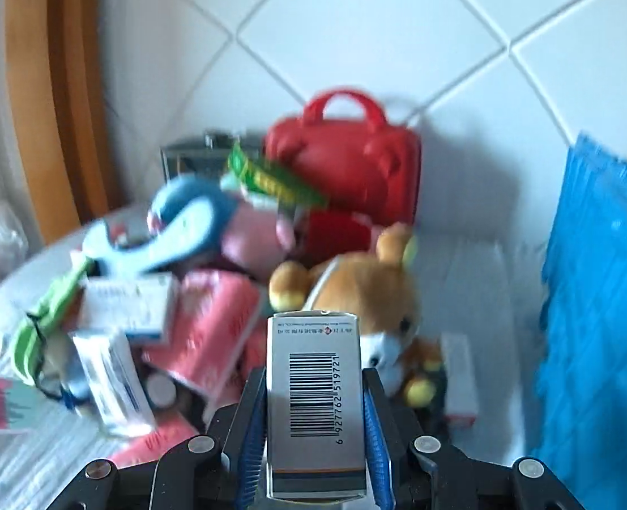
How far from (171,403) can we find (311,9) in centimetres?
74.7

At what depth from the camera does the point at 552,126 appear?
1.871 feet

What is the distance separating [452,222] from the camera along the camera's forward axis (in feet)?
2.451

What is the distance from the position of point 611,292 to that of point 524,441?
210 millimetres

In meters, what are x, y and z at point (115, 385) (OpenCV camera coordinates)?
(-0.190, 0.120, 0.277)

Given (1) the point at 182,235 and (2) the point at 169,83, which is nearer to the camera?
(1) the point at 182,235

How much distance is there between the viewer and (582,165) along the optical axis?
32.1 centimetres

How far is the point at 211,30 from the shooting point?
26.87 inches

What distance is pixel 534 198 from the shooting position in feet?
2.150

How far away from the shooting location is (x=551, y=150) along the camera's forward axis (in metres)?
0.594

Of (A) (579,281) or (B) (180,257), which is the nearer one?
(A) (579,281)

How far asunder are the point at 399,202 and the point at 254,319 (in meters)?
0.377

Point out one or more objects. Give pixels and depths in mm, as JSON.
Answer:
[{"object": "seemingly grey box", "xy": [315, 404], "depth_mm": 99}]

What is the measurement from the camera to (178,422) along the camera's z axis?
0.287 metres

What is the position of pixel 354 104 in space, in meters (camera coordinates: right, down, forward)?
(0.082, -0.304, 0.654)

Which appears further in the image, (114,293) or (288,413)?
(114,293)

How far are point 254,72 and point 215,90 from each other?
11.2cm

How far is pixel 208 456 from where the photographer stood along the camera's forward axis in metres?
0.066
